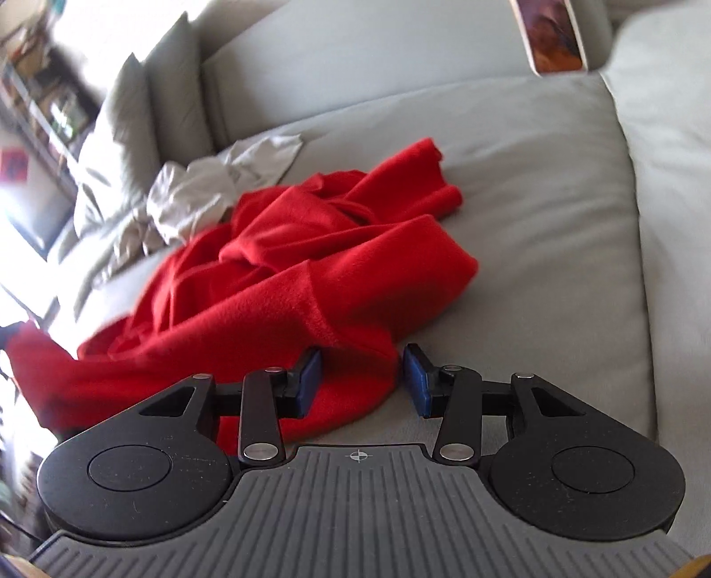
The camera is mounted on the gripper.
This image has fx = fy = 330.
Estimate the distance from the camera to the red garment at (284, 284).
approx. 5.3 inches
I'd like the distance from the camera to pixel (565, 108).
approx. 11.6 inches
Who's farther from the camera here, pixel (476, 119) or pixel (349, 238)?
pixel (476, 119)
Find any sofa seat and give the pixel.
(555, 213)
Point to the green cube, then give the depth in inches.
not found
